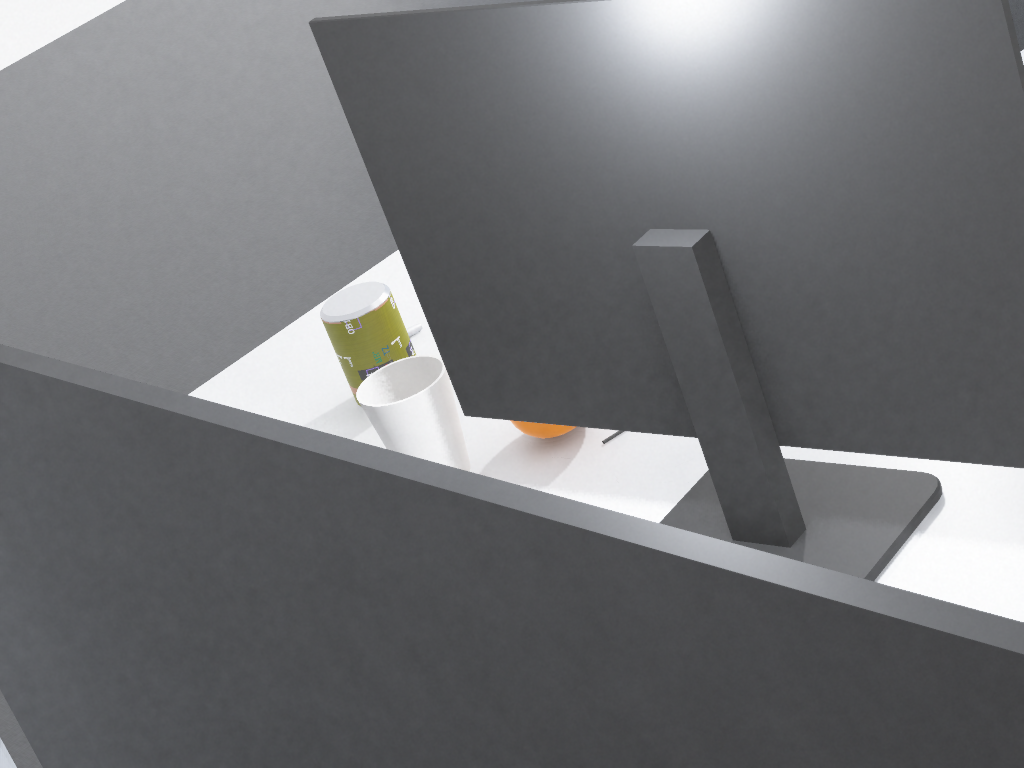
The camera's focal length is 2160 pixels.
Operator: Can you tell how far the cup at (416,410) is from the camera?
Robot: It's roughly 1.92m from the lens.
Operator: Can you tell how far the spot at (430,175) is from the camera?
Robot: It's roughly 1.73m from the lens.
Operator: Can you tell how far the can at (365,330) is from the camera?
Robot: It's roughly 2.11m from the lens.
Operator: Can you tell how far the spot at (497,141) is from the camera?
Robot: It's roughly 1.66m from the lens.
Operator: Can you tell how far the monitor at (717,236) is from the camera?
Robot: It's roughly 1.58m from the lens.
